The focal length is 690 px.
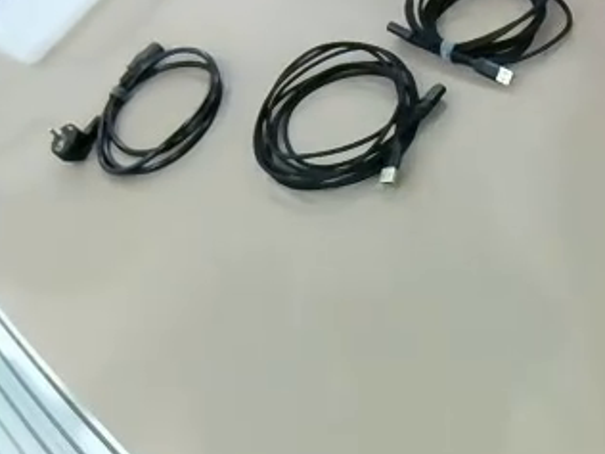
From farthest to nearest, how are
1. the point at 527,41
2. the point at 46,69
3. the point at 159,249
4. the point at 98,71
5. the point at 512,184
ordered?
the point at 46,69, the point at 98,71, the point at 159,249, the point at 527,41, the point at 512,184

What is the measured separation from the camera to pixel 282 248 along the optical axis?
0.56m

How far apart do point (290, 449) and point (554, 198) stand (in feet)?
0.86

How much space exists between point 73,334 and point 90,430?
0.18 metres

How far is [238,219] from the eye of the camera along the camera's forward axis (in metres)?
0.60

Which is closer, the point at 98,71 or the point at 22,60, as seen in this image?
the point at 98,71

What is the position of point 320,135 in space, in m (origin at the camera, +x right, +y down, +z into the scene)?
(0.015, -0.081, 0.611)

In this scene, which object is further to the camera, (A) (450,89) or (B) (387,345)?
(A) (450,89)

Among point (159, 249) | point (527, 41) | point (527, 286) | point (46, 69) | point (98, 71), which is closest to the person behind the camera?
point (527, 286)

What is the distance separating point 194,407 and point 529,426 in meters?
0.25

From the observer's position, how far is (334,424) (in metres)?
0.47

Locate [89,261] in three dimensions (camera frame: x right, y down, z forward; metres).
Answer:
(-0.206, 0.029, 0.652)

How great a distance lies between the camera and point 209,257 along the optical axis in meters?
0.59

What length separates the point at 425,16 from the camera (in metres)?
0.62

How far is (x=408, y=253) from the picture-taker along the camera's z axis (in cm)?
51.2

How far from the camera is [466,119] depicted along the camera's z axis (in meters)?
0.56

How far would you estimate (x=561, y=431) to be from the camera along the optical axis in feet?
1.31

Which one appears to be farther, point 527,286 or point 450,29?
point 450,29

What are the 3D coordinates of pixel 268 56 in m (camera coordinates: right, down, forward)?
(-0.037, -0.173, 0.700)

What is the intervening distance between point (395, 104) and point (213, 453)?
324 millimetres

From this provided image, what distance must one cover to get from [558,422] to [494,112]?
0.26m

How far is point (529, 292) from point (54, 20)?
28.76 inches

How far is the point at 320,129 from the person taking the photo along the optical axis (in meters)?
0.62
